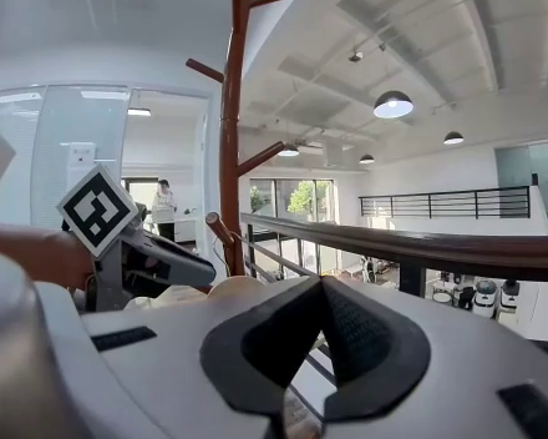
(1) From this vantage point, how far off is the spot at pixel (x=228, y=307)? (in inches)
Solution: 3.3 inches
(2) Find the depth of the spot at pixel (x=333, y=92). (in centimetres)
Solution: 335.3 centimetres
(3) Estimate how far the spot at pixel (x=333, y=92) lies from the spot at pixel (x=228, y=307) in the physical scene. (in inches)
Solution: 175.1 inches
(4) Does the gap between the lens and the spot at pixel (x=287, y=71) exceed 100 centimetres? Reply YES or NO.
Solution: YES
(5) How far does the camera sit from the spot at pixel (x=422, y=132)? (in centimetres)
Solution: 397.8 centimetres
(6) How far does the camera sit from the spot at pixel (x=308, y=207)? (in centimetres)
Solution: 681.0 centimetres
